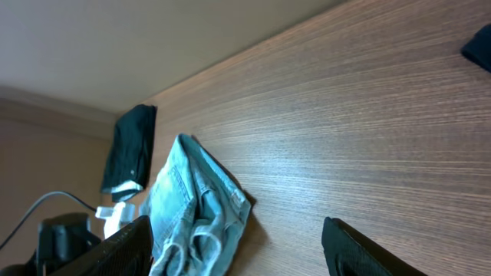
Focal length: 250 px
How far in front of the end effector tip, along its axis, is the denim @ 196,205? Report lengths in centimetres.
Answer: 24.6 centimetres
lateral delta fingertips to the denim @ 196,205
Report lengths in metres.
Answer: 0.076 metres left
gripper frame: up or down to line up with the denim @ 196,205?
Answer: down
